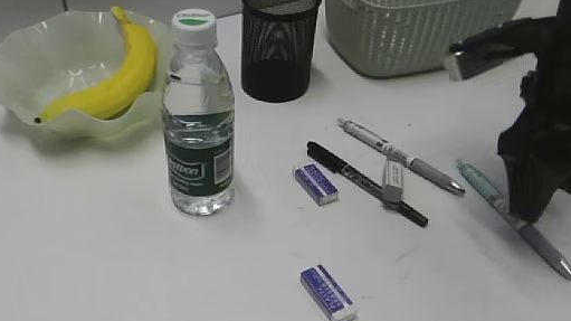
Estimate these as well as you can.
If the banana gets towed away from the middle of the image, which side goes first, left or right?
Left
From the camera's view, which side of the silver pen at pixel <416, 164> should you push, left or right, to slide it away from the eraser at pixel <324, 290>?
Left
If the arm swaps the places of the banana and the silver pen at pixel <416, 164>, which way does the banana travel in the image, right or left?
Right
